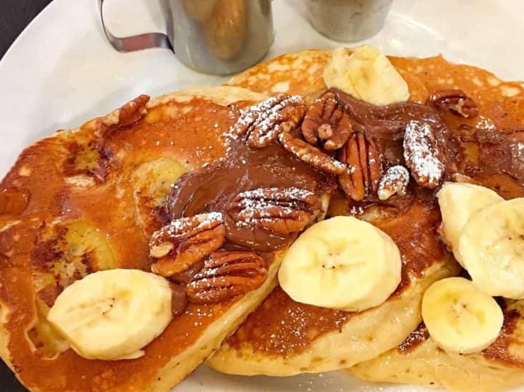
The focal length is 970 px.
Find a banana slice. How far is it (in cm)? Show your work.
Position in the image: (112, 313)
Edge pixels: (52, 325), (170, 300)
Apparent size = √((170 - 52)² + (325 - 300)²) = 121 px
True size ≈ 4.3 cm
Distance = focal length · true size / apparent size = 970 · 4.3 / 121 = 34.5 cm
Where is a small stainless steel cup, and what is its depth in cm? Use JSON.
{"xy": [204, 7], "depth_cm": 42.6}
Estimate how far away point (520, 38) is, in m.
0.445
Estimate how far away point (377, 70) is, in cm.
41.3
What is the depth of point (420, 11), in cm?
47.0
